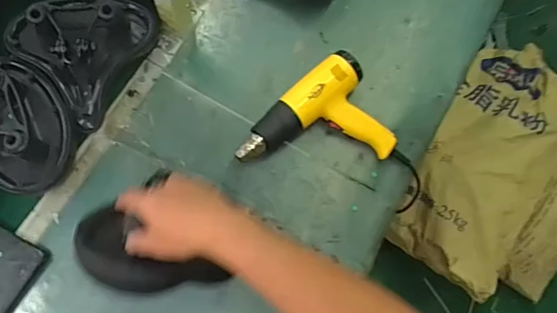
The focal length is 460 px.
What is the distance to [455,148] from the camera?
120.9 centimetres

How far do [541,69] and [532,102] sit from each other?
13.6 centimetres

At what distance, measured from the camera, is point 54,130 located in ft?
2.597

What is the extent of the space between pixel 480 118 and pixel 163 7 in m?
0.871

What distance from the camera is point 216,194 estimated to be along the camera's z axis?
1.750 ft

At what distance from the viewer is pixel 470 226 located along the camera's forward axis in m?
1.201

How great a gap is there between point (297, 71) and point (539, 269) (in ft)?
3.280

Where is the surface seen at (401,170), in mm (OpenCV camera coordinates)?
(218, 24, 821)

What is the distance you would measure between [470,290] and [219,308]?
2.394 feet

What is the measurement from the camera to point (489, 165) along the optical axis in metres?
1.185

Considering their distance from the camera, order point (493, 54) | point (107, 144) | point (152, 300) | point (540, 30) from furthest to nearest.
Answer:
point (540, 30) > point (493, 54) > point (107, 144) > point (152, 300)

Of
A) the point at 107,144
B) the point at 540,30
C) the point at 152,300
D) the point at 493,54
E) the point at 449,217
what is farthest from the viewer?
the point at 540,30

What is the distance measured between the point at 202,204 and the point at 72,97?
0.424 m

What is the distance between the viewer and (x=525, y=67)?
132.6 centimetres

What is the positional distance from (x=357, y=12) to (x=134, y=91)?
455 millimetres

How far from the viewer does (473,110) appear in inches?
49.09

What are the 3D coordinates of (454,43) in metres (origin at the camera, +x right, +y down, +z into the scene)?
(0.340, -0.217, 0.892)

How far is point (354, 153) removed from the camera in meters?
0.833

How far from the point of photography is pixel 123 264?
1.934 ft

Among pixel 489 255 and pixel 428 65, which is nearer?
pixel 428 65

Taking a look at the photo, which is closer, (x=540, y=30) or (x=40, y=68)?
(x=40, y=68)

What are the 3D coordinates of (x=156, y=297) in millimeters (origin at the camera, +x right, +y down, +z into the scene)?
(-197, 229, 749)

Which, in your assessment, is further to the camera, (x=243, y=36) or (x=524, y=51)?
(x=524, y=51)
